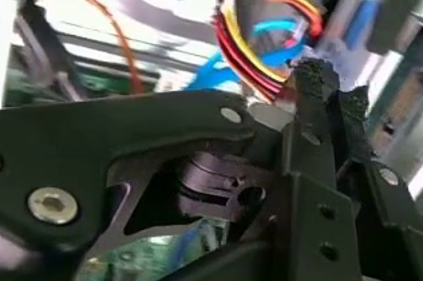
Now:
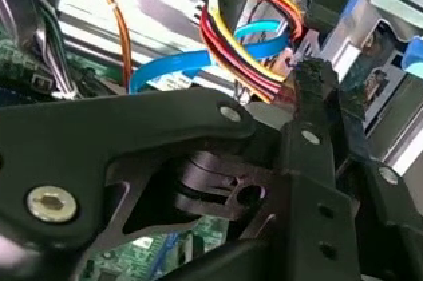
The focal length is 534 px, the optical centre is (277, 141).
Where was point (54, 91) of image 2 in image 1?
hidden
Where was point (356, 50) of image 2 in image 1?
[398, 55]
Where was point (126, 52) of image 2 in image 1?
[130, 62]
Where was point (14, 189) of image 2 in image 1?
on the gripper
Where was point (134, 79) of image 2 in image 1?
hidden
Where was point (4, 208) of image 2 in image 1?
on the gripper
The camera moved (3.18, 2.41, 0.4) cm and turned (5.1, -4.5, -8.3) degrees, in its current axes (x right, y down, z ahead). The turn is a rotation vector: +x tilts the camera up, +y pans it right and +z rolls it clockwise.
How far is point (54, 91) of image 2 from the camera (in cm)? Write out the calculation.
Match in image 1: hidden, so can't triangulate
Depth by eye ≈ 31.3 cm
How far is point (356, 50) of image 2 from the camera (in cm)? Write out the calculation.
Match in image 1: (398, 55)
Lens distortion: small
With the camera's turn undone = (398, 55) rotated by (-5.1, 4.5, 8.3) degrees = (450, 123)
Parallax in x = 450 - 356 = 94 px
Pixels from centre = 450 - 277 = 173 px
Depth = (focal length × move right - pixels from centre × move ahead) / parallax = (534 × 3.18 - 173 × 0.4) / 94 = (1698.12 - 69.2) / 94 = 1628.92 / 94 = 17.3 cm
